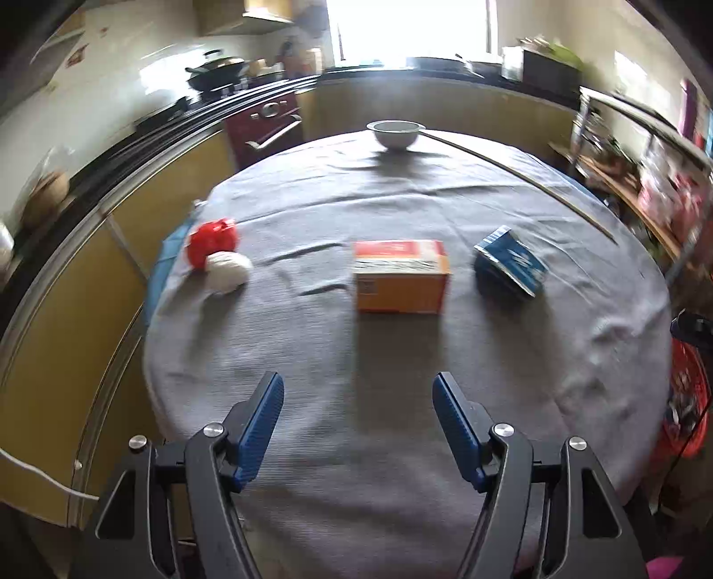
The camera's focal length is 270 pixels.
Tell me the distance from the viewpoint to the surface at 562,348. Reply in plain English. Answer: Its depth is about 0.205 metres.
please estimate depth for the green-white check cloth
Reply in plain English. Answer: This photo doesn't show any green-white check cloth.
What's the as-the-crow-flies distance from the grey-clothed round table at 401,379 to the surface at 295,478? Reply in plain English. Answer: Estimated: 0.112 metres.
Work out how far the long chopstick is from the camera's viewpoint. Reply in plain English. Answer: 0.426 metres, roughly.
